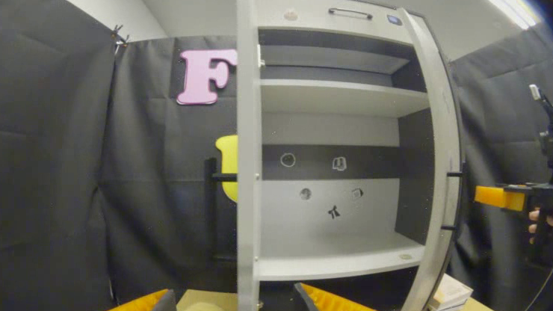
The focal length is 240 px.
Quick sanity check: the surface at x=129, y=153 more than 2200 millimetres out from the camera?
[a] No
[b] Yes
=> a
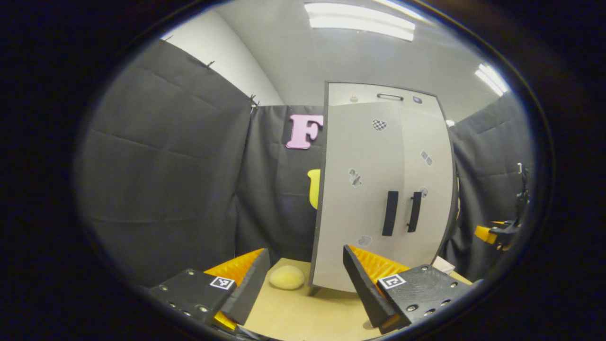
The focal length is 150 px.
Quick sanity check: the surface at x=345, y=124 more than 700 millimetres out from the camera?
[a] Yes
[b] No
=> b
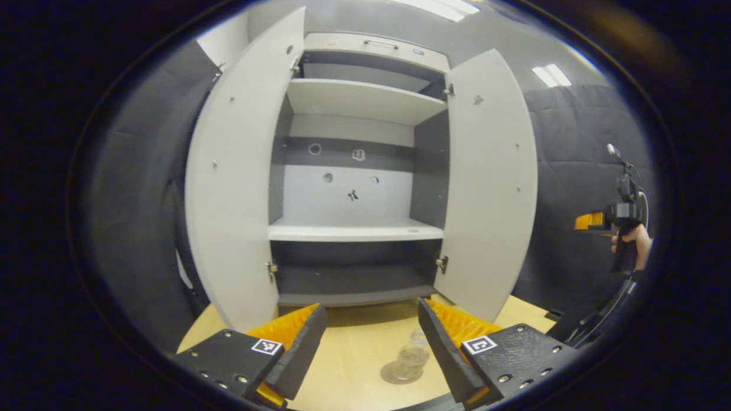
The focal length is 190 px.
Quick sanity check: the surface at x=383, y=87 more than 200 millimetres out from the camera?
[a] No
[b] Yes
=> b
